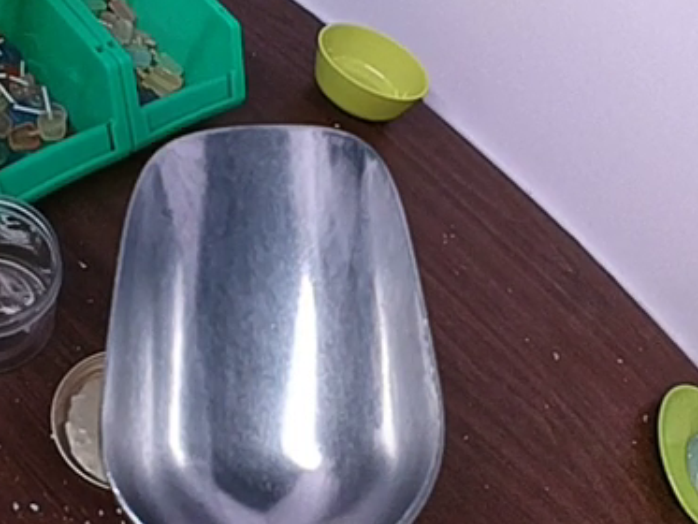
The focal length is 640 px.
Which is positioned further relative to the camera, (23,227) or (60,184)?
(60,184)

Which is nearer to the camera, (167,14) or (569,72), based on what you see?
(167,14)

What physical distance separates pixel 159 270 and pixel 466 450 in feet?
1.14

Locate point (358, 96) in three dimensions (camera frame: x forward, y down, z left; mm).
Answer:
(549, -146, -10)

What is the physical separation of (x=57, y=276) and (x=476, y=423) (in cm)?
29.8

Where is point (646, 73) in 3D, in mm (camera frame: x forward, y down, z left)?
(533, -173, -281)

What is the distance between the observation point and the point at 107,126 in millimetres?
402

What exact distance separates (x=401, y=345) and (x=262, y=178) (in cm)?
5.2

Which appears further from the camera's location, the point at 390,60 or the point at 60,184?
the point at 390,60

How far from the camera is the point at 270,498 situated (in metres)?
0.11

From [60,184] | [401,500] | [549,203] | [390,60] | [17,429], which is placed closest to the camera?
[401,500]

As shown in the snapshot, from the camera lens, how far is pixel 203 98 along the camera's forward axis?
0.47m

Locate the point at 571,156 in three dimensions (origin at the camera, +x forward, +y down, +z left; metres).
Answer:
(0.617, -0.107, -0.228)

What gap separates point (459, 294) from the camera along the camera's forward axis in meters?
0.51

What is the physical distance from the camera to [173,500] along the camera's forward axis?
9.8cm

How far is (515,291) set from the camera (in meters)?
0.55

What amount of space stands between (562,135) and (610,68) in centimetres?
8.9

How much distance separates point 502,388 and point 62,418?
315mm

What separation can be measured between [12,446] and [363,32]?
1.616 ft

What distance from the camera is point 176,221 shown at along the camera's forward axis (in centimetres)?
13.5

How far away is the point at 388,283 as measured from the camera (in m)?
0.14

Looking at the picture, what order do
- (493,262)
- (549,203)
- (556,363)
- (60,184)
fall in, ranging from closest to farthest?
(60,184) < (556,363) < (493,262) < (549,203)

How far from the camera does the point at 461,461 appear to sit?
415mm
